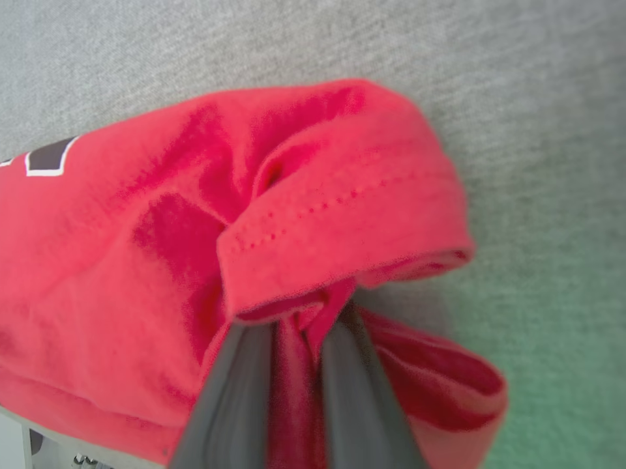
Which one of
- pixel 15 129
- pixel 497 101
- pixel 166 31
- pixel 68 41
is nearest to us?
pixel 497 101

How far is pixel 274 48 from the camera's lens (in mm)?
90

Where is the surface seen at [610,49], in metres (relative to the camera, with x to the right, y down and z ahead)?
(0.060, -0.037, 0.064)

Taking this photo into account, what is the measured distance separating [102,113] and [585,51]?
0.500 feet

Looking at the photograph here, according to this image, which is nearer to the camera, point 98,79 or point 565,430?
point 565,430

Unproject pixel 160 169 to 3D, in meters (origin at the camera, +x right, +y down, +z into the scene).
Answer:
(-0.049, -0.021, 0.099)

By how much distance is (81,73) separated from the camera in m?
0.125

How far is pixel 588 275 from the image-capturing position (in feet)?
0.231

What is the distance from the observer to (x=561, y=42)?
2.63 inches

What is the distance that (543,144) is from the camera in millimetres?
70

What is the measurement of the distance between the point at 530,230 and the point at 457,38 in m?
0.047

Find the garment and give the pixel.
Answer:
(104, 260)

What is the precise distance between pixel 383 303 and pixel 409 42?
0.066 metres

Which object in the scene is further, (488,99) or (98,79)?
(98,79)

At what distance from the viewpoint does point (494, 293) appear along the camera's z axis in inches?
3.06

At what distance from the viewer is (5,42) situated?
15.7 cm

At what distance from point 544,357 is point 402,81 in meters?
0.073

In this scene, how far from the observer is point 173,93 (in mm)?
106
